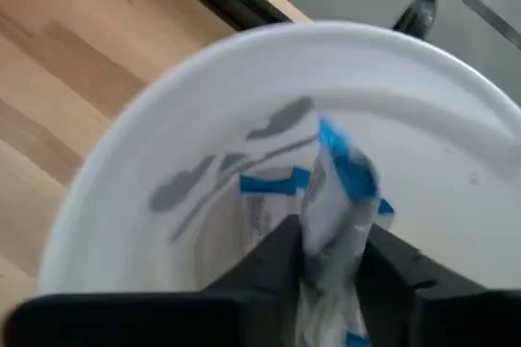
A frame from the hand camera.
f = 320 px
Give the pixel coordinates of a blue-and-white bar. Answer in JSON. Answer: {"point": [336, 207]}
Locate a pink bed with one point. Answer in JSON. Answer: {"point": null}
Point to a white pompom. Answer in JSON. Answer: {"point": null}
